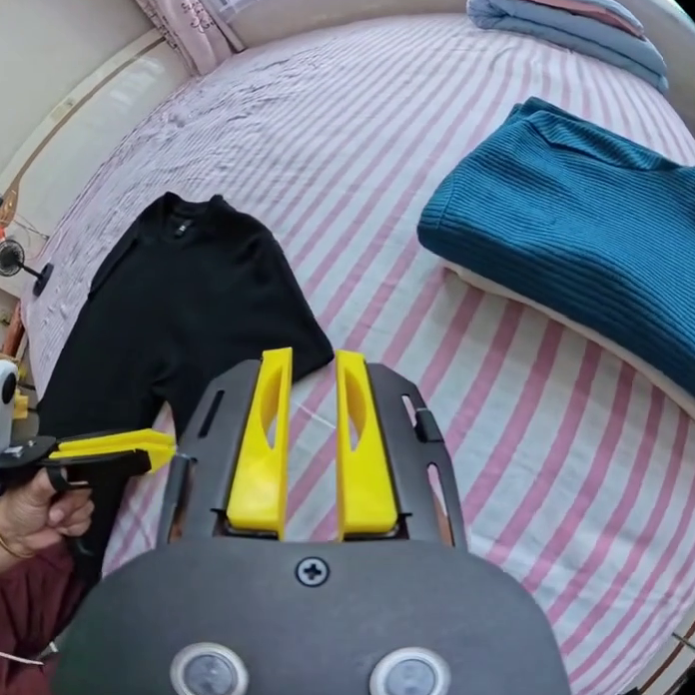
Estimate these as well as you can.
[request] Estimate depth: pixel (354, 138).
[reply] ~45.6 cm
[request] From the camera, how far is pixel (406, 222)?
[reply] ~34.6 cm
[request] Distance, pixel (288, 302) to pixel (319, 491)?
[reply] ~22.6 cm
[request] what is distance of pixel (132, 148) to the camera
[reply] ~118.4 cm
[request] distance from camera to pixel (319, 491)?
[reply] ~25.3 cm
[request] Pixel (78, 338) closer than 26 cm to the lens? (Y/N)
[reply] N
